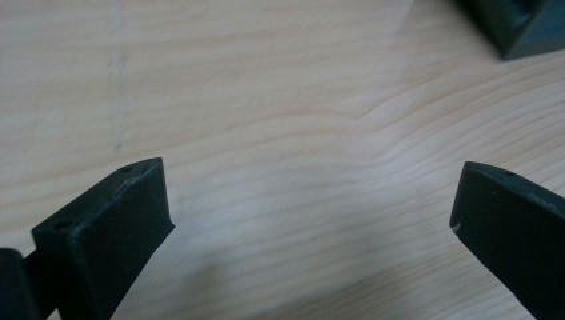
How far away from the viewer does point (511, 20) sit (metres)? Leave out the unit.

0.169

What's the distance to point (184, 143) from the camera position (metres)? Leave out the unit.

0.138

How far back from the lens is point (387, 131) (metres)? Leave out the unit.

0.145

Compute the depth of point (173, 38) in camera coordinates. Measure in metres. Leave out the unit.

0.182

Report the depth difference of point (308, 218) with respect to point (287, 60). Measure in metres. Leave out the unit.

-0.053

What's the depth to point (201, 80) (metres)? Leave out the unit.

0.162

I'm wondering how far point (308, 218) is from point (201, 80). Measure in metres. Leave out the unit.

0.098

